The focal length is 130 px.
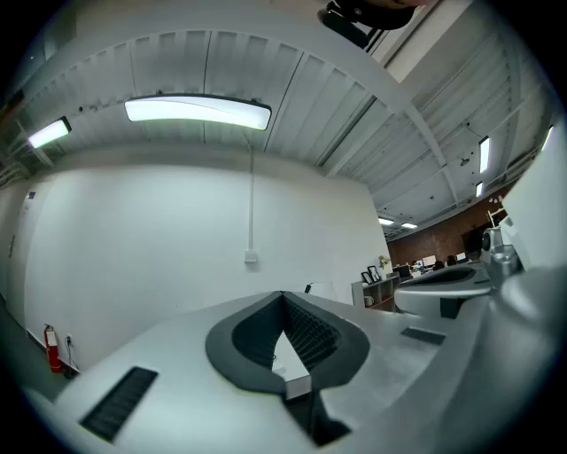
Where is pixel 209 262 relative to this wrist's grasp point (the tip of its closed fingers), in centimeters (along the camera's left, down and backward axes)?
(52.3, 19.0, -74.5)

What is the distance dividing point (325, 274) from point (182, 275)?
1.136m

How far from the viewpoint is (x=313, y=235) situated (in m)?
1.233

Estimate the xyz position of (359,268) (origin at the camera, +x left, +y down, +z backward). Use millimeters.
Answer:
(-825, 443, -1303)

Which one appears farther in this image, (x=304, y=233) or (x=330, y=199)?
(x=330, y=199)

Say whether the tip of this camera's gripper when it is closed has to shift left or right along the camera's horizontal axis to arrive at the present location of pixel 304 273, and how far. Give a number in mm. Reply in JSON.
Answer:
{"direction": "right", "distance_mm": 168}

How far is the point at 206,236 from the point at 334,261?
1.130 meters

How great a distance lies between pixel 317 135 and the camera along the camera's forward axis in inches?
51.40

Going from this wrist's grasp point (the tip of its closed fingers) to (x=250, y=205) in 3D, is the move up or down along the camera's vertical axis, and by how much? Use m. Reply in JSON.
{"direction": "up", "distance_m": 0.243}

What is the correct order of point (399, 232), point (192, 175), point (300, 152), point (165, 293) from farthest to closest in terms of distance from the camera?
point (399, 232), point (300, 152), point (192, 175), point (165, 293)

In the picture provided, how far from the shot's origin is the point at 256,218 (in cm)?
109.4

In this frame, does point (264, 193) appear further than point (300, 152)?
No

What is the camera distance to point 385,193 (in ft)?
7.312

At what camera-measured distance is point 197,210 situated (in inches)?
37.06

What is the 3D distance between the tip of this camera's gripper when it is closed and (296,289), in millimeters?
995

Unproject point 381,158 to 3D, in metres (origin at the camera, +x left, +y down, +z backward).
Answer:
(-1.381, -0.973, -1.509)

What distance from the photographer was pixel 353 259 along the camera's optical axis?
131.6 centimetres

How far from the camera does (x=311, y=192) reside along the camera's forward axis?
4.681 feet

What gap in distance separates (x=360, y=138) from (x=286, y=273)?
1.549m

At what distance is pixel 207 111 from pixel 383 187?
2729 mm

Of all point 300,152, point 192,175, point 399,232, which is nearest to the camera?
point 192,175

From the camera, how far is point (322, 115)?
109.9cm

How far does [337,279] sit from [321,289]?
0.532 meters

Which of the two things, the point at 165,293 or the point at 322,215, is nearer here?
the point at 165,293

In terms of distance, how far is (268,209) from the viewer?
1.165 meters

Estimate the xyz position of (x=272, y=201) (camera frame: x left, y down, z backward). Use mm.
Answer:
(98, -236, -1208)

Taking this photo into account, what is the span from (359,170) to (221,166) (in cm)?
183.6
